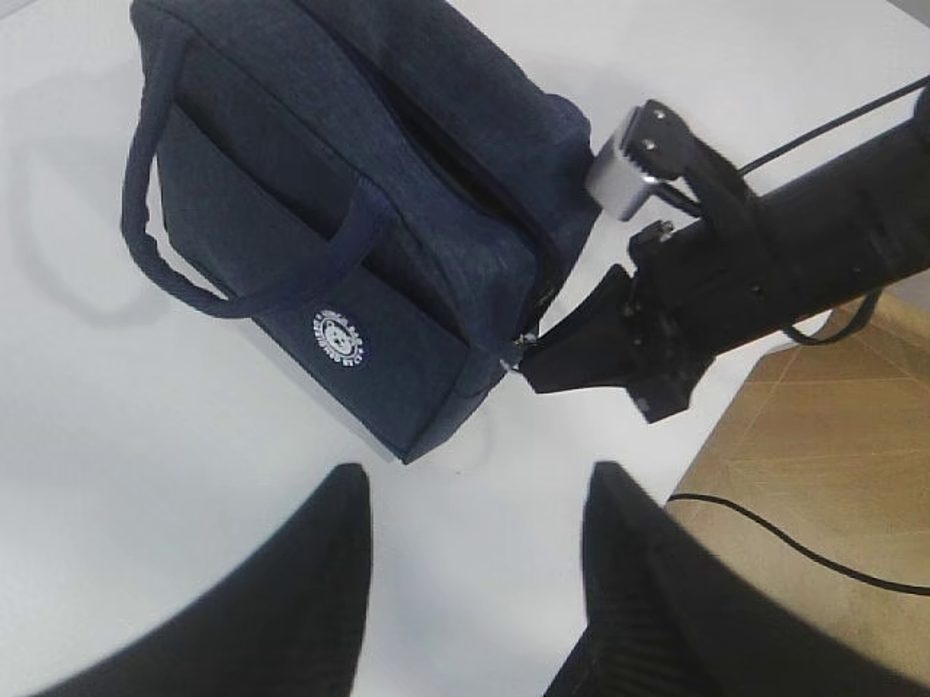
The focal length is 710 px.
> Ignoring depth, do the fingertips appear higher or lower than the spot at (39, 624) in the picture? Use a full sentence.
In the picture, the fingertips appear higher than the spot at (39, 624).
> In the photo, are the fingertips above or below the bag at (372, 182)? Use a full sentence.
The fingertips appear below the bag at (372, 182) in the photo.
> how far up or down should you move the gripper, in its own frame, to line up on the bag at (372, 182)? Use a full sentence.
The up/down offset of the bag at (372, 182) from the tool axis, in the gripper's frame, is 1.2 inches up.
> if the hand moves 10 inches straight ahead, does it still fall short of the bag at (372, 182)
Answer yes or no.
no
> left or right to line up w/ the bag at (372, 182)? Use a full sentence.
To grasp the bag at (372, 182), the jaws have to slide left.
